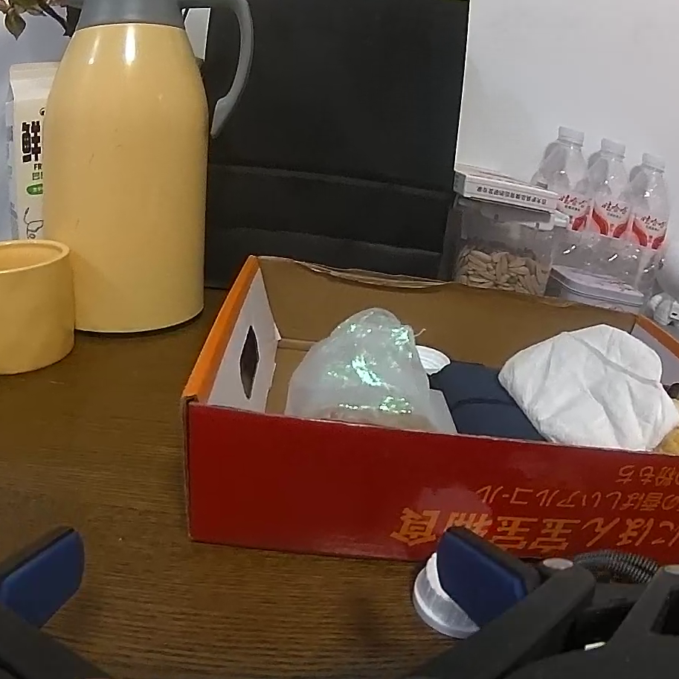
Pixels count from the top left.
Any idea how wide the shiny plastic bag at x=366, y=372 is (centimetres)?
4.9
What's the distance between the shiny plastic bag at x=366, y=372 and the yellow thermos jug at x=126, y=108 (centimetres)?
29.2
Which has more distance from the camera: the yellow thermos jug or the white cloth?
yellow thermos jug
